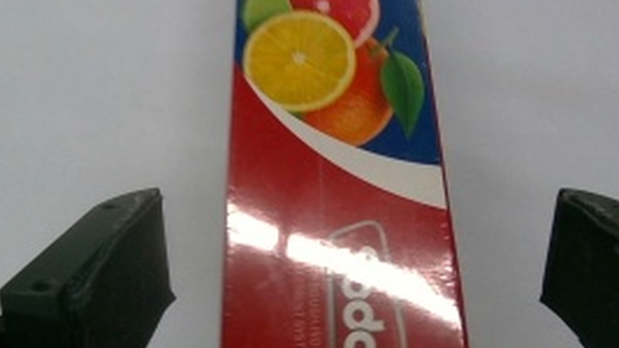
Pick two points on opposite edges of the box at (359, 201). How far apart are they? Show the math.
Real size ≈ 5.1 cm
Edges: (228, 201), (446, 201)
Apparent size = 446 - 228 = 218 px
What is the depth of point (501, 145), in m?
0.181
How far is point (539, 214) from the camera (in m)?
0.171
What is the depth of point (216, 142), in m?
0.183
